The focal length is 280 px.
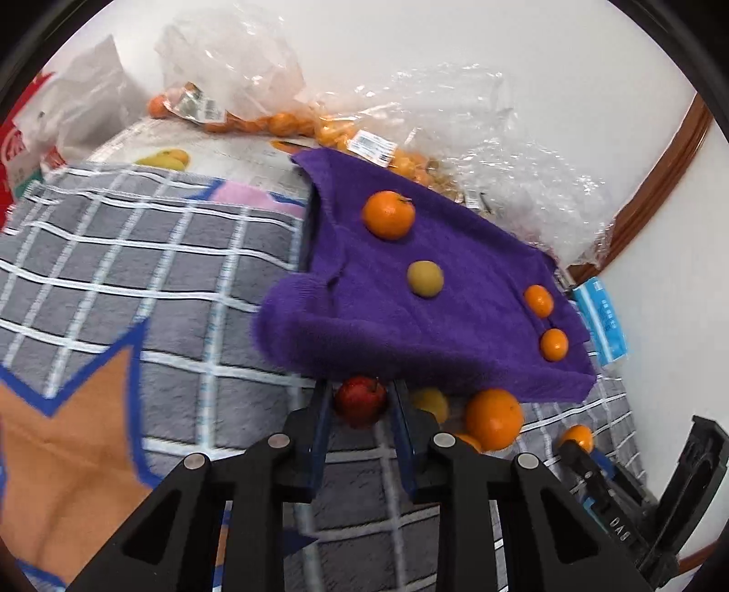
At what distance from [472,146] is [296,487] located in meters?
0.436

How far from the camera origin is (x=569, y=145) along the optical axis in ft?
1.156

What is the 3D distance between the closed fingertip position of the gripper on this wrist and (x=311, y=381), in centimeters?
2.5

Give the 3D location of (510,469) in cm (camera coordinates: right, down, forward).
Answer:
(4.3, 4.3, 6.3)

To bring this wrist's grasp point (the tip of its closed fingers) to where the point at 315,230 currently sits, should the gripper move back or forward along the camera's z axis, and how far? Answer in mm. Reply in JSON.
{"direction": "forward", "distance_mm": 42}

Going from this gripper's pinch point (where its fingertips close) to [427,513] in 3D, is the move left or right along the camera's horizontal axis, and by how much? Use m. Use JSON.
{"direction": "right", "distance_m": 0.035}

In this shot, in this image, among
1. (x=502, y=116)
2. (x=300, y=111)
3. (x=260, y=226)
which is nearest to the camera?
(x=260, y=226)

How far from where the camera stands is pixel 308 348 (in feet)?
0.400

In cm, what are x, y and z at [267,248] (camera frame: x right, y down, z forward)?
(-5.9, -4.3, 16.9)

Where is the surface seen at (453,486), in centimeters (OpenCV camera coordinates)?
(2.3, 4.1, 5.6)

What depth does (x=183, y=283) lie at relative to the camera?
0.131 meters

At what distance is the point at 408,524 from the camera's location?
108 mm

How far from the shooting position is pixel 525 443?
174 mm

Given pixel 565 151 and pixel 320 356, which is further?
pixel 565 151

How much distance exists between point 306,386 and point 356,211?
0.165 meters

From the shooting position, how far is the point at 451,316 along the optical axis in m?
0.212

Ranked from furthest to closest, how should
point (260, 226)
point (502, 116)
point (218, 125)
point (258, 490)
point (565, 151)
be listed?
point (565, 151), point (502, 116), point (218, 125), point (260, 226), point (258, 490)

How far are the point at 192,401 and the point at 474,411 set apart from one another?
15.2 cm

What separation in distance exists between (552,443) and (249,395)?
0.243 meters

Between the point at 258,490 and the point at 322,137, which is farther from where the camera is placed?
the point at 322,137

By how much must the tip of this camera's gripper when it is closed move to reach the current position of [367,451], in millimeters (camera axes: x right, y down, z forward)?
(4, 31, -5)

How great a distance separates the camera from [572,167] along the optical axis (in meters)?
0.249

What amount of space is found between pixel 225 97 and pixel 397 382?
0.304m

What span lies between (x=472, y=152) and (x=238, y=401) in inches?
16.29

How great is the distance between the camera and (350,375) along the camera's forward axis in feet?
0.443

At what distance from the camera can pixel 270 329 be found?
119 millimetres

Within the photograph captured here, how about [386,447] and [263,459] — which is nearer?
[263,459]
